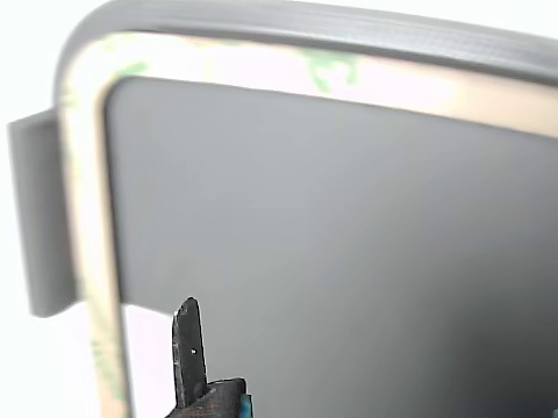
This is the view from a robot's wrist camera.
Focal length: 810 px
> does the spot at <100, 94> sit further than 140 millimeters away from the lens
yes
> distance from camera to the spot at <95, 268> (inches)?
8.6 inches
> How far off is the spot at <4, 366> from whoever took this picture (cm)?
31.9 centimeters
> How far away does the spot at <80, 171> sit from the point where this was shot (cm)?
20.7 centimeters
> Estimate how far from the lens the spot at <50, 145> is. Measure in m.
0.206 meters
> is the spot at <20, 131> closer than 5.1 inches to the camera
no
